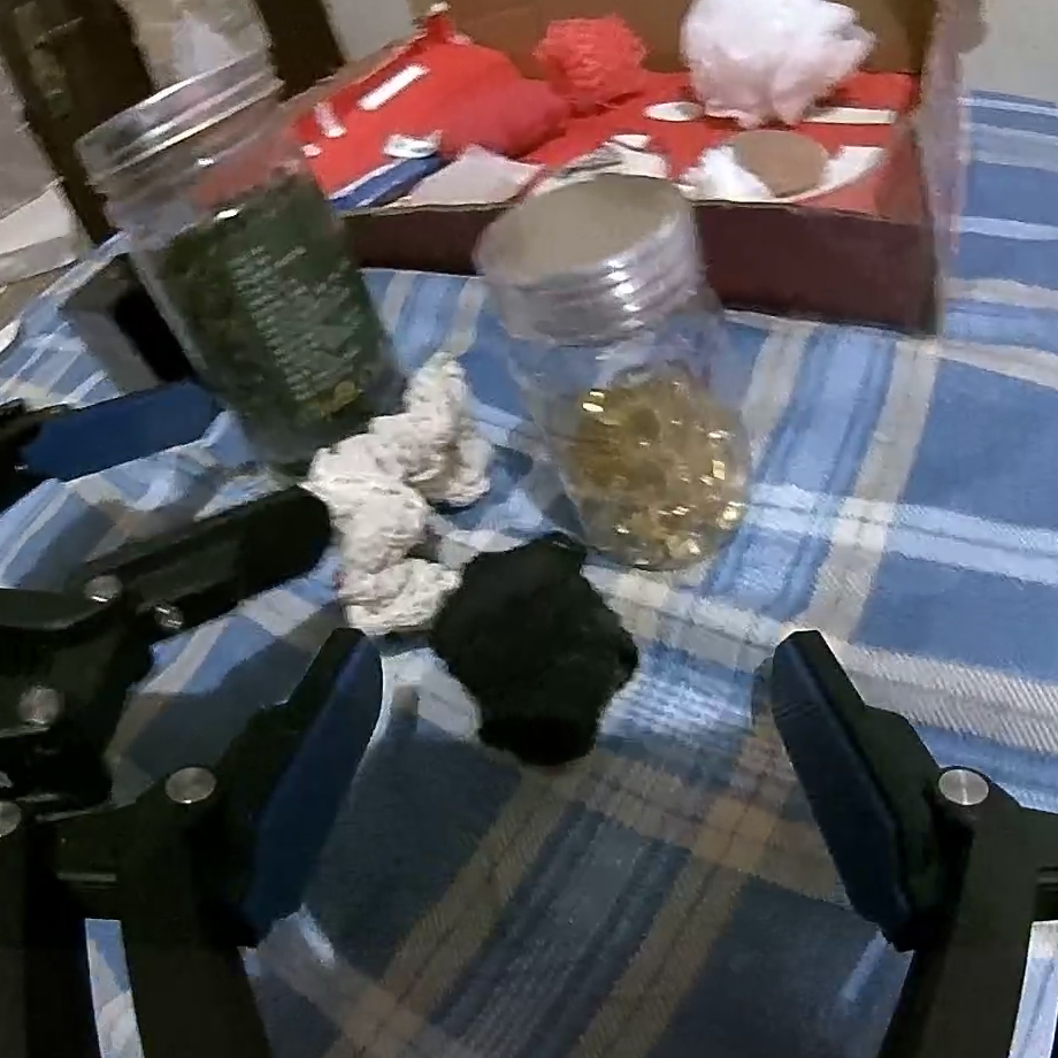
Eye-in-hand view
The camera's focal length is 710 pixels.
To touch the white fluffy ball at (x=768, y=37) and then the black soft toy, should the gripper travel to the left or right?
left
If a scanner bar swept this photo starting at its right side, which would it pass over later, the red knitted ball at (x=590, y=54) or the white fluffy ball at (x=768, y=37)?
the red knitted ball
If a fog effect that thickens with distance were added to this image, which of the white fluffy ball at (x=768, y=37) or the black soft toy would stay more clearly visible?
the black soft toy
Relative to the black soft toy, does the white fluffy ball at (x=768, y=37) belong to the background or the foreground of the shot?
the background
